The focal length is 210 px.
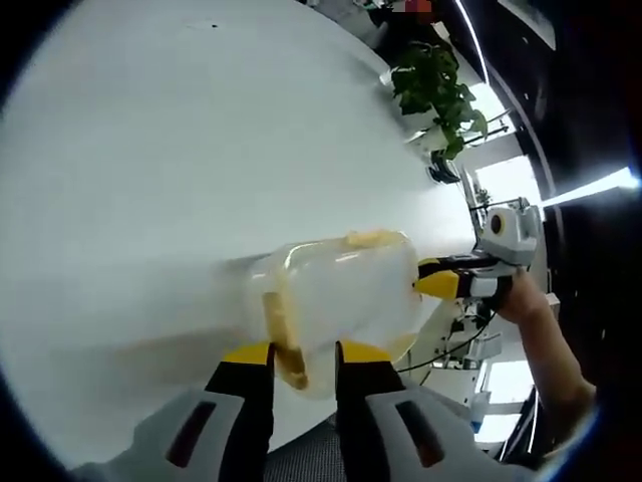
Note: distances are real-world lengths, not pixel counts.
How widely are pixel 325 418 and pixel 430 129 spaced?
0.731m

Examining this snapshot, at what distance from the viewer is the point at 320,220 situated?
0.787 feet

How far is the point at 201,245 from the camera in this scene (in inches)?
5.98

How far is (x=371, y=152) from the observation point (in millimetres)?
357

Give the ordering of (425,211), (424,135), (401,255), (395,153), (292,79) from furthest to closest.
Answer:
(424,135)
(425,211)
(395,153)
(292,79)
(401,255)

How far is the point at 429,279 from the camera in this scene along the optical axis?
0.195 meters

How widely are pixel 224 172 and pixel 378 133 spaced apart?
36.2cm

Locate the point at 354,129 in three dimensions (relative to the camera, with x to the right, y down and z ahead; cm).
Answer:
(7.1, -20.5, 33.8)

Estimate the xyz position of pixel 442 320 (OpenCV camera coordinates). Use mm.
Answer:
(1848, 1114, 2535)

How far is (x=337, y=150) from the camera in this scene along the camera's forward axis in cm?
28.9

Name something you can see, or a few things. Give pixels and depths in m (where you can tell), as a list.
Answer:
- white table (150, 151): 0.128 m
- clear plastic food container (346, 286)
- potted plant (436, 85): 0.391 m

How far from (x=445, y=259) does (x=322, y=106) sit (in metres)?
0.295

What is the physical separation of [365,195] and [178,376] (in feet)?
1.049

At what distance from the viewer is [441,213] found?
60.3cm

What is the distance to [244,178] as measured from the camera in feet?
0.614

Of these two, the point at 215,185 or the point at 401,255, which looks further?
the point at 401,255

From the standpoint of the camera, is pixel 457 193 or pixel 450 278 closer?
pixel 450 278

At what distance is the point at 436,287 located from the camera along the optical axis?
191mm
